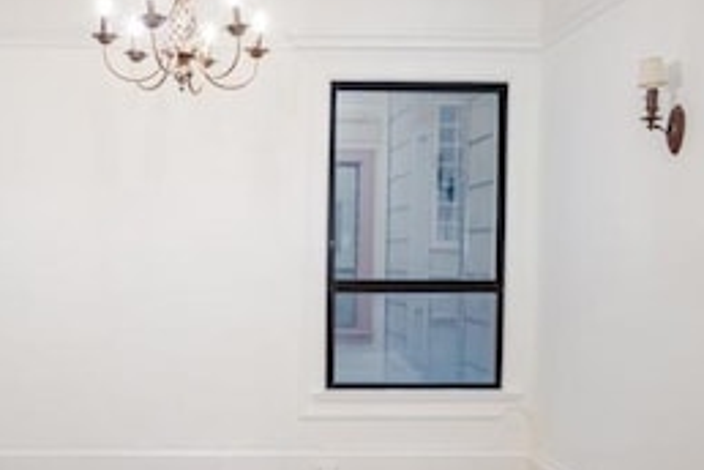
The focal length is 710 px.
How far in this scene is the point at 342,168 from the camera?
4.26 m

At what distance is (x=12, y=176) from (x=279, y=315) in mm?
1689

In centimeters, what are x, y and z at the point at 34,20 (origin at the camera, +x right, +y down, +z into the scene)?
(-177, -118, 377)

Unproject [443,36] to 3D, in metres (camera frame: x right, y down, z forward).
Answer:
(0.46, -1.10, 4.23)

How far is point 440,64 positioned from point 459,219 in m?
0.92

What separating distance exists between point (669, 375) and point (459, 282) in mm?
1433

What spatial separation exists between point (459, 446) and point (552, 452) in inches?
19.2

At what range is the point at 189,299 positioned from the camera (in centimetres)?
392

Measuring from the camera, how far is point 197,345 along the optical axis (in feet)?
12.9

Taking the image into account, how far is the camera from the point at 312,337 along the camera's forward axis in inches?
159

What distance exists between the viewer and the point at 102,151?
12.6 ft

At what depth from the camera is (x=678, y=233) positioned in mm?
3049

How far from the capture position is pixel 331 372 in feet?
13.5

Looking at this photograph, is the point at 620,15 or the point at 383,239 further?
the point at 383,239

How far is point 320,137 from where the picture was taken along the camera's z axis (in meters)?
4.08

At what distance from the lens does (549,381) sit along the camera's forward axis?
4096mm

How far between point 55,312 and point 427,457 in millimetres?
2259

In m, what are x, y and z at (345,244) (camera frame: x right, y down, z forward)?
(-0.08, 0.07, 4.20)

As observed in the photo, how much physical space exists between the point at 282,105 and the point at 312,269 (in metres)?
0.94
